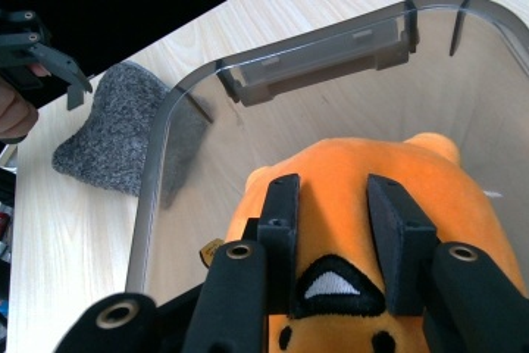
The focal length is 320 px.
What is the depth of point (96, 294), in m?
0.270
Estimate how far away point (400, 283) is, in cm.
7.1
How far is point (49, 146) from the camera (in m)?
0.377
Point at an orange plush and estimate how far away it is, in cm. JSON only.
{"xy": [338, 208], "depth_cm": 9.1}
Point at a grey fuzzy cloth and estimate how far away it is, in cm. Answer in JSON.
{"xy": [100, 155], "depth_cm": 29.3}
